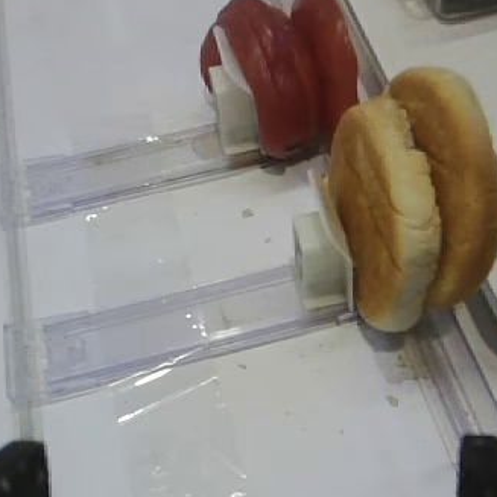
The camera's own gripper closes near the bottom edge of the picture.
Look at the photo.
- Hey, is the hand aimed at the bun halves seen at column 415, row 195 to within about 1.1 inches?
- no
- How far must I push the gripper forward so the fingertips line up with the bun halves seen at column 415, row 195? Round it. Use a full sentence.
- Depth-wise, along the approach, the bun halves seen at column 415, row 195 lies in front of the fingers by 14 centimeters.
